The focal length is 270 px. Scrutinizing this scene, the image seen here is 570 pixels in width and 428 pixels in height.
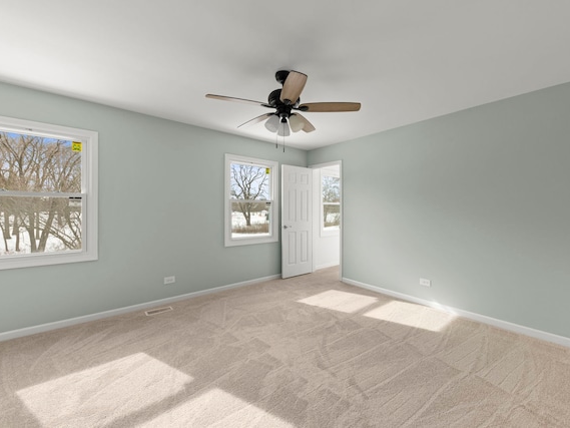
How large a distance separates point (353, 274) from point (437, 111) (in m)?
2.73

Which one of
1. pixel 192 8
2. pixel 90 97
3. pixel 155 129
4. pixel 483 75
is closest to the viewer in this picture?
pixel 192 8

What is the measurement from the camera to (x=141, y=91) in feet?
9.45

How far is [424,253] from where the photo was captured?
363 cm

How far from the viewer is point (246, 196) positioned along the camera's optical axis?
183 inches

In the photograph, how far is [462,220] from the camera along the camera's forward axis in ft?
10.7

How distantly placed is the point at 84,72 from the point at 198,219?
2.12 metres

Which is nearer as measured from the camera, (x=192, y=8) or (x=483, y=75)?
(x=192, y=8)

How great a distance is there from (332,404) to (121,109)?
3.79 metres

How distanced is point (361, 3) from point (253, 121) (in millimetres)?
1523

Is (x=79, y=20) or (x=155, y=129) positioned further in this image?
(x=155, y=129)

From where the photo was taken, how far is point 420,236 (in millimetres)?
3677

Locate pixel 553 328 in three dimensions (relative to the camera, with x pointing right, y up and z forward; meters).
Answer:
(2.64, -1.12, 2.60)

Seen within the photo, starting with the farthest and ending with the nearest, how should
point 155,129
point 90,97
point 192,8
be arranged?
point 155,129
point 90,97
point 192,8

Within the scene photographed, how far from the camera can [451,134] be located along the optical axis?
334cm

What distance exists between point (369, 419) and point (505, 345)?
1798mm

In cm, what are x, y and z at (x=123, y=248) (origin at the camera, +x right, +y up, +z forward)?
(-200, -42, 339)

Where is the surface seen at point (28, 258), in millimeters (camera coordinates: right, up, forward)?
(-2629, -453, 2829)

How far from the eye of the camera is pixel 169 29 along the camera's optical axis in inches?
75.2

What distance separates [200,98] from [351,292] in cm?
340

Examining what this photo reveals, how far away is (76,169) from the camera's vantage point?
3150 millimetres

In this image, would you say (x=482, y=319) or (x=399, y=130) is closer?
(x=482, y=319)

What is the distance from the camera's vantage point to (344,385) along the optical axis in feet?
6.47
